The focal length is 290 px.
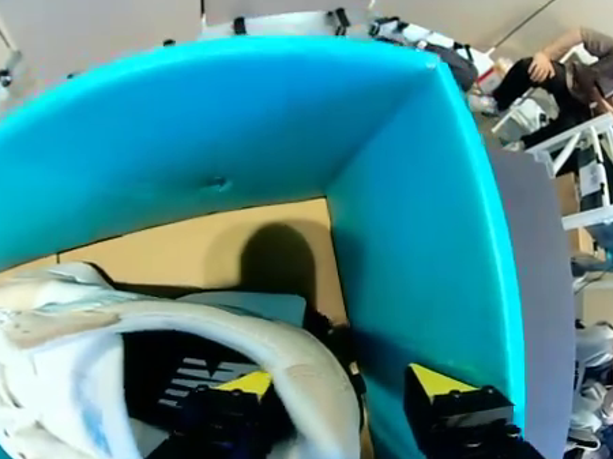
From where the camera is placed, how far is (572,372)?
22.8cm

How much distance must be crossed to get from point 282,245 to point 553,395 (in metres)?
0.378

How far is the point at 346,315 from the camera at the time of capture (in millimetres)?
186

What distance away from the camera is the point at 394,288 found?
0.392ft

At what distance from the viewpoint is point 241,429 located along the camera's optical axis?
0.062m

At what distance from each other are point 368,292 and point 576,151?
1.194 m

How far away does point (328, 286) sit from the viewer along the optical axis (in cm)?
18.8

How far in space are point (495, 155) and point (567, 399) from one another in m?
0.355

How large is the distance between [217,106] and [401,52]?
0.185 ft

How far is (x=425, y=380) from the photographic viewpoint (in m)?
0.080

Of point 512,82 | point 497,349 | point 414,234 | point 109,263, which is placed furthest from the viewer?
point 512,82

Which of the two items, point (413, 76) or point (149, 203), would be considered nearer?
point (413, 76)

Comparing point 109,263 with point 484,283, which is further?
point 109,263

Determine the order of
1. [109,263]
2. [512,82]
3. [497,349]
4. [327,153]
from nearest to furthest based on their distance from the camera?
[497,349] → [327,153] → [109,263] → [512,82]

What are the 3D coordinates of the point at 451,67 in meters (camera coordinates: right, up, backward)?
(0.750, 0.928, -1.257)

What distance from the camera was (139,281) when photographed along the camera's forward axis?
16.6 centimetres

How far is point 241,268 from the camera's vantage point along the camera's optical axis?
18.0 cm

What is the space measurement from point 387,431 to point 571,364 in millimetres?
324

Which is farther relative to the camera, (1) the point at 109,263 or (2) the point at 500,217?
(1) the point at 109,263

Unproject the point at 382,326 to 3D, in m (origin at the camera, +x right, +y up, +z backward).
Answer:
(0.038, -0.049, -0.136)

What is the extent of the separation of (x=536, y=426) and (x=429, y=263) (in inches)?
13.29

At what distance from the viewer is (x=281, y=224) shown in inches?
7.49

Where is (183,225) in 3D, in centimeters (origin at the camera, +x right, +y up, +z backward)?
(-8.2, 0.4, -17.8)
